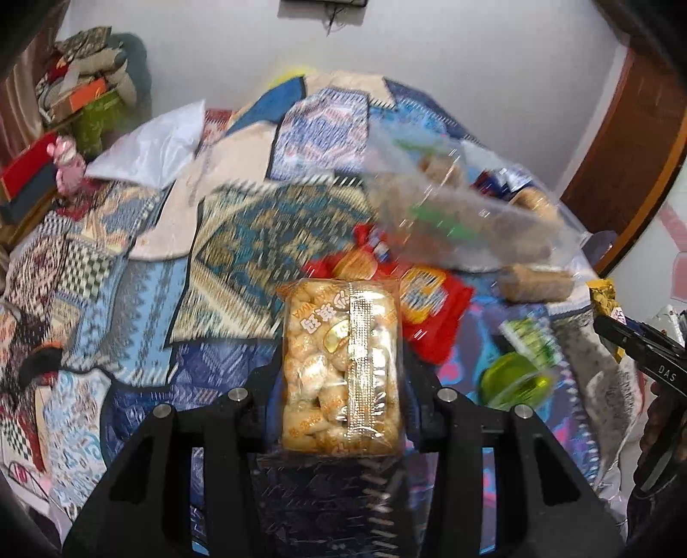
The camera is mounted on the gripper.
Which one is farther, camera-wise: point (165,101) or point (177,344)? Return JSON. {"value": "point (165,101)"}
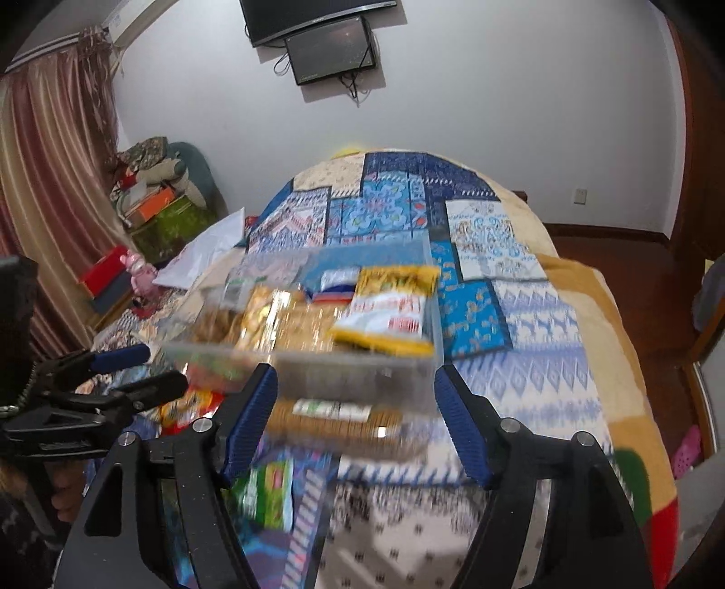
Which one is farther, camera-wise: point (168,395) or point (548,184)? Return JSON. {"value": "point (548,184)"}
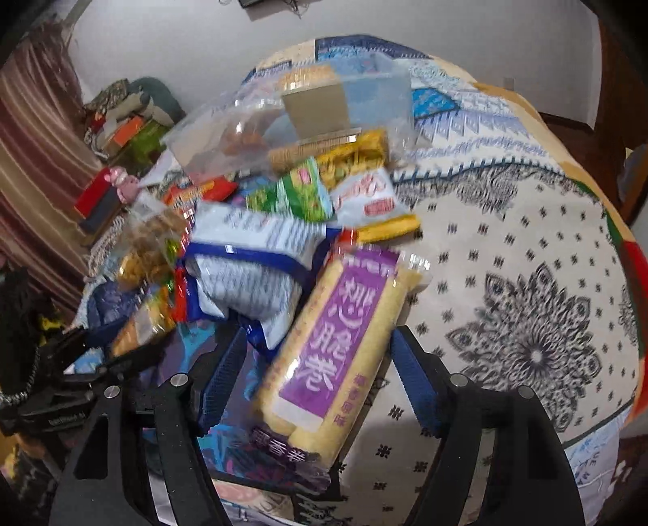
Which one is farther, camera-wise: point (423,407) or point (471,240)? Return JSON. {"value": "point (471,240)"}
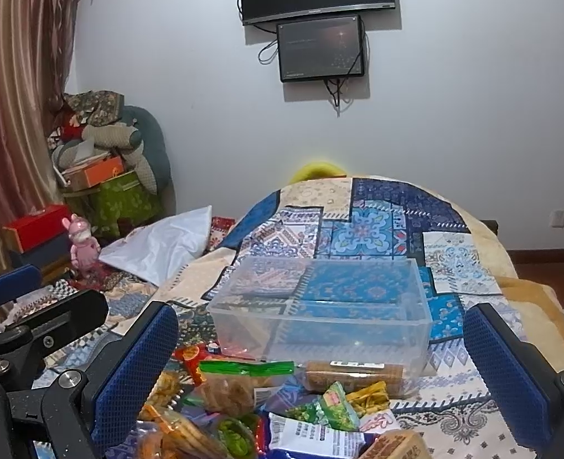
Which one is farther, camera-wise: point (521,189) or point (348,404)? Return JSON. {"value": "point (521,189)"}
